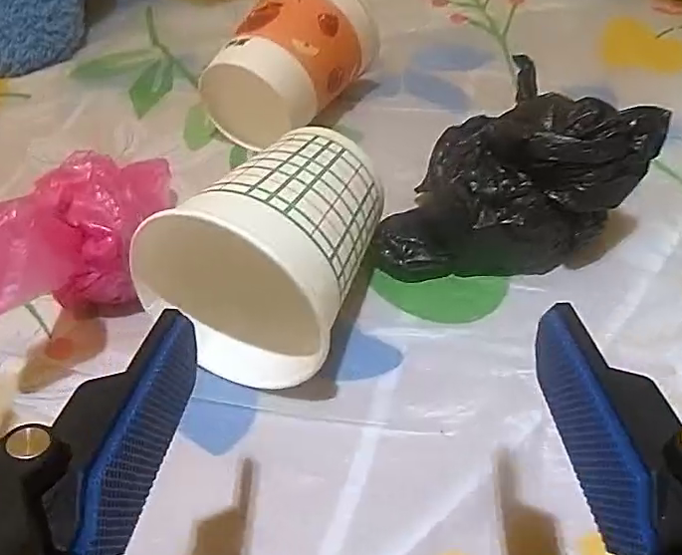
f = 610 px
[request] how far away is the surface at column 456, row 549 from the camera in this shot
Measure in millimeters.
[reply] About 163 millimeters
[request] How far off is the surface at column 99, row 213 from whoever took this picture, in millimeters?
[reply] About 197 millimeters
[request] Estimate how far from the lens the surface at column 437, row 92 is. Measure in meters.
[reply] About 0.329 meters
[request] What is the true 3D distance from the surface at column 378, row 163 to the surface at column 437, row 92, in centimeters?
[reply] About 7.2 centimeters
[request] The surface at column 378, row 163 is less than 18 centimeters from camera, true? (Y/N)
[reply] N
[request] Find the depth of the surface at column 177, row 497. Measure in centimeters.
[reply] About 17.7 centimeters
